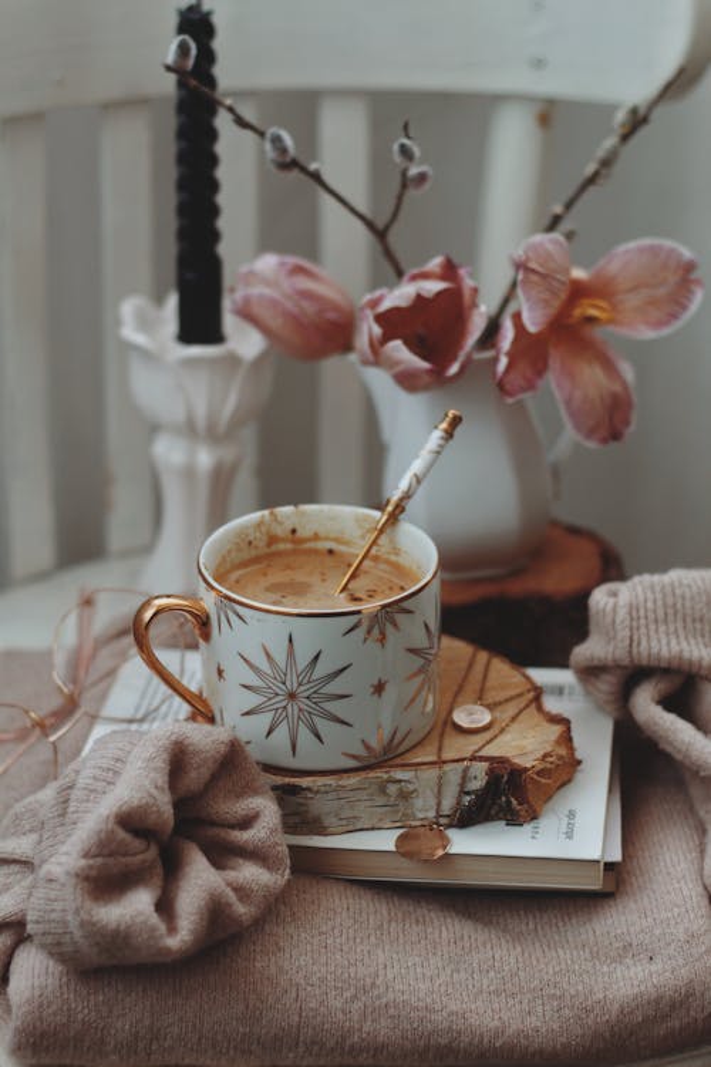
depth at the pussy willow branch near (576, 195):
96.3 centimeters.
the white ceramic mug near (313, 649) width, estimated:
11.8 centimeters.
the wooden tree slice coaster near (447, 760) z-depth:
84.4 centimeters.
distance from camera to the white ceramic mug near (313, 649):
82.2 centimeters.
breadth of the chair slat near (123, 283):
2.8 centimeters.
